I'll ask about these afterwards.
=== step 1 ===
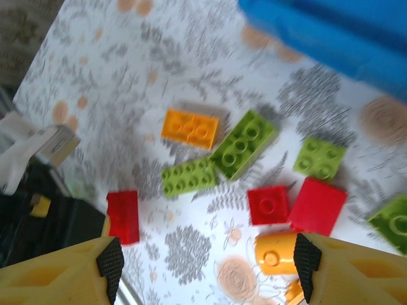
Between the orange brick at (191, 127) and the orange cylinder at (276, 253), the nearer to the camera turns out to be the orange cylinder.
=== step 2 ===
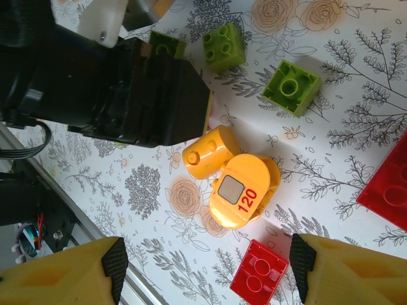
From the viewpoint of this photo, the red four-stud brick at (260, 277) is 0.193 metres away.
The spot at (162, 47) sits 0.236 metres from the camera.
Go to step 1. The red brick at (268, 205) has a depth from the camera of 0.212 metres.
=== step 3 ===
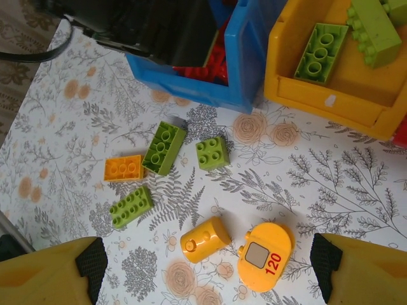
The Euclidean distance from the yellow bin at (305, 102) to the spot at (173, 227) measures 0.206 metres.
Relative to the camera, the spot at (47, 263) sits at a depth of 0.070 metres.
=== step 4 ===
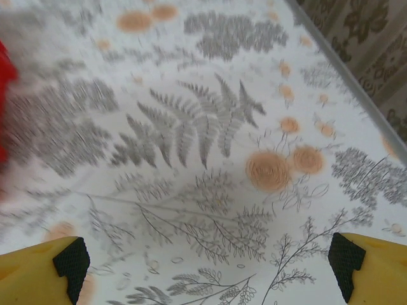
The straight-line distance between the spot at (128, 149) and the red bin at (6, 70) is 0.141 metres.
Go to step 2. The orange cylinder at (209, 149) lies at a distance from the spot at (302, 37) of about 0.120 metres.
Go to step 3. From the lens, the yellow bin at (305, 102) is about 0.236 metres away.
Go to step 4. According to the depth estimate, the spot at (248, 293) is 0.176 metres from the camera.
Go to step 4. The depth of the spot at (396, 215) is 0.213 metres.
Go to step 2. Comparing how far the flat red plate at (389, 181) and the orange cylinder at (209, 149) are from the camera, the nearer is the flat red plate.
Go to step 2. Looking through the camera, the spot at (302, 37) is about 0.202 metres away.
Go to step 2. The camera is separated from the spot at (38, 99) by 0.126 metres.
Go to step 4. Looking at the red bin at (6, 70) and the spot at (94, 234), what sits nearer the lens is the spot at (94, 234).
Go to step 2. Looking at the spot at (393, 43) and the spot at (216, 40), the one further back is the spot at (216, 40).
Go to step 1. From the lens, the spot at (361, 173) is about 0.202 metres away.
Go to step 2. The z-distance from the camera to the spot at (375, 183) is 0.157 metres.
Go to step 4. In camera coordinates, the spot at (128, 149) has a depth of 0.220 metres.
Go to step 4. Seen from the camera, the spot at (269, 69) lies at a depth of 0.283 metres.
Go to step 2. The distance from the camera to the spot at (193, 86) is 0.176 metres.
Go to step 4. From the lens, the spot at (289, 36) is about 0.314 metres away.
